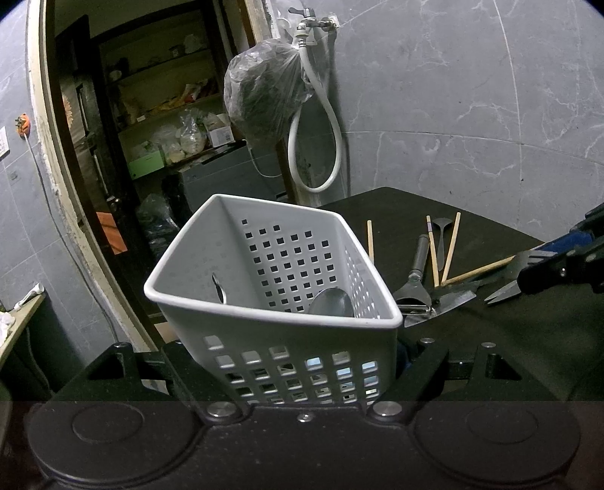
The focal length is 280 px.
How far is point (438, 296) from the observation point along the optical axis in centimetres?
30.5

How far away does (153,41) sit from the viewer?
1363 millimetres

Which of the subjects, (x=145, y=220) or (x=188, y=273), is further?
(x=145, y=220)

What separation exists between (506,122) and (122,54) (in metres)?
2.343

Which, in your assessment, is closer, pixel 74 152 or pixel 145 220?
pixel 74 152

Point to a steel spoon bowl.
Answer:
(332, 302)

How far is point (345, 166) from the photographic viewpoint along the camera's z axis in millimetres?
866

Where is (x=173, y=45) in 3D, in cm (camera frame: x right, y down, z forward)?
(-95.9, -155.9, 143.0)

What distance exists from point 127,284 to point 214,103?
145.6cm

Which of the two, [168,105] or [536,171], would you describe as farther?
[168,105]

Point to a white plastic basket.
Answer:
(272,313)

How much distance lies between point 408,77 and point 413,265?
40.5 cm

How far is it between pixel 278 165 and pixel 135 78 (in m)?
1.424

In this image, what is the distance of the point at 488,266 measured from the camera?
31.8 centimetres

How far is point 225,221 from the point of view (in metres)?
0.181

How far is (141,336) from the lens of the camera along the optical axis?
886 millimetres

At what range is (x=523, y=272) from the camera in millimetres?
150

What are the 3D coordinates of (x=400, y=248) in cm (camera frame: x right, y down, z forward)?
(14.6, -1.9, 42.0)

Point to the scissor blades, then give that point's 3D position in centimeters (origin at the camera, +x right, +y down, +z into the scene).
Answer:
(504, 292), at (22.6, 3.7, 26.4)

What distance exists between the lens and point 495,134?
0.356 metres
